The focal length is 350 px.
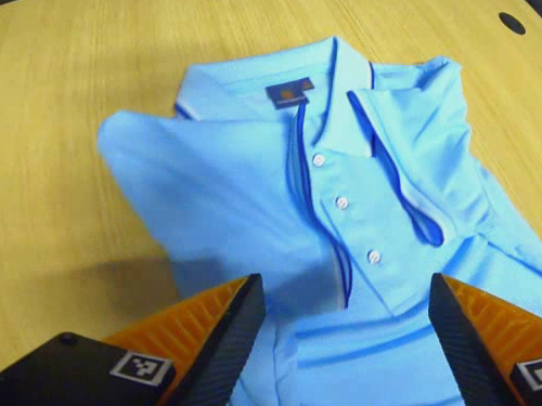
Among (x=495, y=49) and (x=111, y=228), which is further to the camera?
(x=495, y=49)

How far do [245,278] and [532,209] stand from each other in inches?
10.92

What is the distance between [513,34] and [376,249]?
43.6 centimetres

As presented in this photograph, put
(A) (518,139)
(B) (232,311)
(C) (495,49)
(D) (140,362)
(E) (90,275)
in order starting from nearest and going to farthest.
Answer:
1. (D) (140,362)
2. (B) (232,311)
3. (E) (90,275)
4. (A) (518,139)
5. (C) (495,49)

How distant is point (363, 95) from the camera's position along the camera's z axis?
25.8cm

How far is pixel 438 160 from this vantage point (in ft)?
0.838

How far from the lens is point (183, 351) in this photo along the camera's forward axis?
0.331 ft

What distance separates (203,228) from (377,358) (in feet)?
0.502

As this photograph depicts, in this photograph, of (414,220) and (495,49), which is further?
(495,49)

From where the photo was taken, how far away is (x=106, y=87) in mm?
251

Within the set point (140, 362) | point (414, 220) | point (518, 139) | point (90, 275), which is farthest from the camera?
point (518, 139)

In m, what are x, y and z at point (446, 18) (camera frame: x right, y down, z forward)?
(0.216, -0.263, 0.339)

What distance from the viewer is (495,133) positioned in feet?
0.941

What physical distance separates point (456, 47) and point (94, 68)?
39.0 centimetres

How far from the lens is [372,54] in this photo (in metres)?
0.298

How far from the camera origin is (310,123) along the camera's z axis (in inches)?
9.96

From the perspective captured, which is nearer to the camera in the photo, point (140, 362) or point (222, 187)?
point (140, 362)

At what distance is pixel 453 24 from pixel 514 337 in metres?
0.426

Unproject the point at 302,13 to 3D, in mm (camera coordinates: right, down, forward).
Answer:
(25, -217, 304)

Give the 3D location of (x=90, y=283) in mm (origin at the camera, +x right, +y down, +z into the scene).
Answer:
(-124, 66, 208)

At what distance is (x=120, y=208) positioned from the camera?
0.226 metres

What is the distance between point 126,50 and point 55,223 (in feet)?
0.575

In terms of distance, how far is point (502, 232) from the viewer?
244 mm
